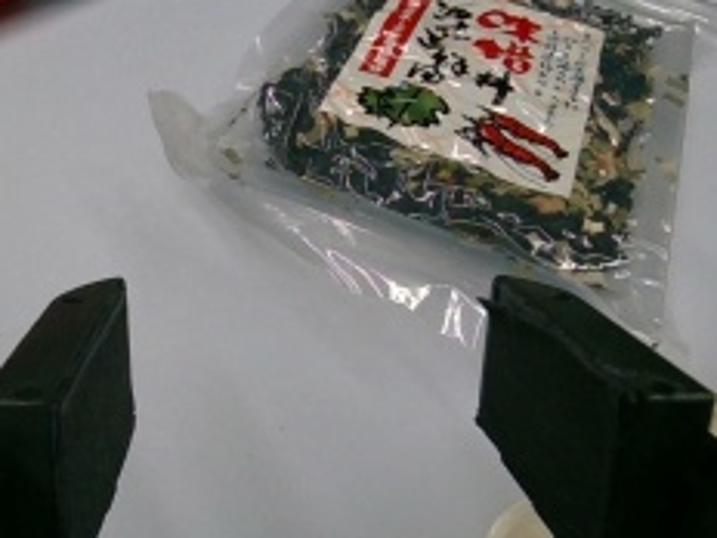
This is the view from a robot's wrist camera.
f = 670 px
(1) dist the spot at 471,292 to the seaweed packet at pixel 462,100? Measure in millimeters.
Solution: around 88 mm
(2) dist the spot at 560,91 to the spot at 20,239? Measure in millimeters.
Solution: around 225 mm
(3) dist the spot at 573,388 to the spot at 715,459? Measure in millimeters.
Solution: around 15 mm
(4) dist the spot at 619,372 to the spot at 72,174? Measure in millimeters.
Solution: around 225 mm
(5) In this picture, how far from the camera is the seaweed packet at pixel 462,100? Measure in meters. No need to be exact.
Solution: around 0.28 m
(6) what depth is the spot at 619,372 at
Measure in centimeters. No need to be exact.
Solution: around 8 cm
